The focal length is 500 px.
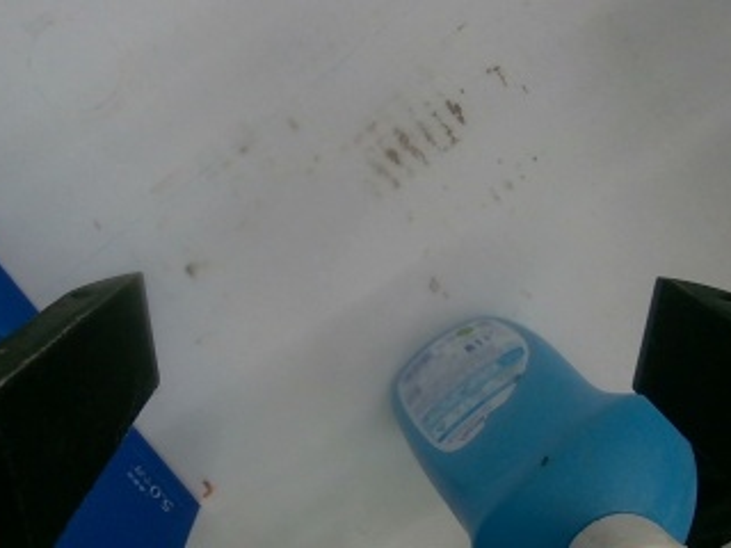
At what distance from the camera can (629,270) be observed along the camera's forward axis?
1.044 ft

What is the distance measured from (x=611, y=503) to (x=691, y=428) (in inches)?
2.68

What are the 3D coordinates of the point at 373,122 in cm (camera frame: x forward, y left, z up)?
(28.8, -0.4, 8.8)

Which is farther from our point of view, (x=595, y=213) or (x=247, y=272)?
(x=595, y=213)

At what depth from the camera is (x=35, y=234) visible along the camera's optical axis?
27.0 centimetres

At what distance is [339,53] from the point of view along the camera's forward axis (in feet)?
0.923

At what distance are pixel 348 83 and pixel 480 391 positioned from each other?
0.602ft

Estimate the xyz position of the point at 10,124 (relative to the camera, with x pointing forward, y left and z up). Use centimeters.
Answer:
(26.2, 19.5, 8.2)

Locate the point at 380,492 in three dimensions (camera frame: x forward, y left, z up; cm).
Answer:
(31.4, -0.9, -13.8)

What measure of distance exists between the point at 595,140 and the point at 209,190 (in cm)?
23.2

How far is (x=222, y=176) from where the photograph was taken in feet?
0.918

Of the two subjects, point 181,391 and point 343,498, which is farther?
point 343,498

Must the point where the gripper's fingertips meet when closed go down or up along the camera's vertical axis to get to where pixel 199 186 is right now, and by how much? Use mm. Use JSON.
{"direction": "up", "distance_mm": 58}

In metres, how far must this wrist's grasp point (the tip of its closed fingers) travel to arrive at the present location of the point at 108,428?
0.061

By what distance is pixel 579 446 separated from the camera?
15.4cm

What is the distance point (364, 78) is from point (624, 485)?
23.5cm

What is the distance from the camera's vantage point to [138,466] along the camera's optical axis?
0.879 feet

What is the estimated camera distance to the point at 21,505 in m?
0.060

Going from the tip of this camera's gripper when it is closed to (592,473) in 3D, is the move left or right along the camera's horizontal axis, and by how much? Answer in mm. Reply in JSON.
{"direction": "right", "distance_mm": 61}

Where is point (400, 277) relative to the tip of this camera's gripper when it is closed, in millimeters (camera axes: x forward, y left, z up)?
(186, -16, 6)

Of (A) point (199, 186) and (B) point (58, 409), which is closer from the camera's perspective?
(B) point (58, 409)

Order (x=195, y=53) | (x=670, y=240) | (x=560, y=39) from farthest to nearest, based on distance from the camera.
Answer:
(x=670, y=240) → (x=560, y=39) → (x=195, y=53)

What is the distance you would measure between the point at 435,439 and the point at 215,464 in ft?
0.504

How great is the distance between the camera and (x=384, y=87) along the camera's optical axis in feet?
0.940

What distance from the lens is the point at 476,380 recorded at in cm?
22.9

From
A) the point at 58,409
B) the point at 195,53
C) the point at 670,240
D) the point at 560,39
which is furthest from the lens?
the point at 670,240

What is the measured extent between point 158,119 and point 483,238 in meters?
0.200
